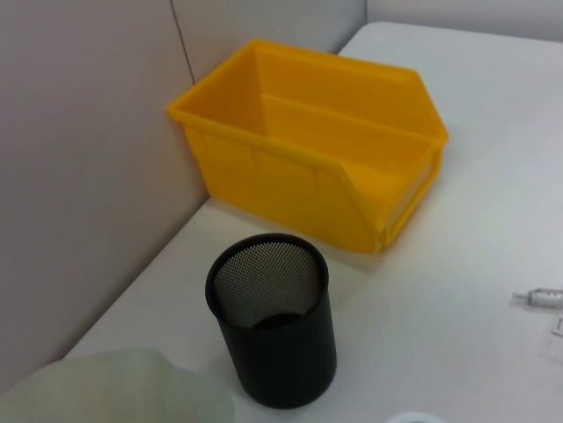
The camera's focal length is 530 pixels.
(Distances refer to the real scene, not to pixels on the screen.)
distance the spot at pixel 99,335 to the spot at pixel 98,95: 8.0 in
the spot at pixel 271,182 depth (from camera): 18.9 in
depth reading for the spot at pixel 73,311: 18.0 in
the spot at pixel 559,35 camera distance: 28.0 in
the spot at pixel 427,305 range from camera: 17.4 in
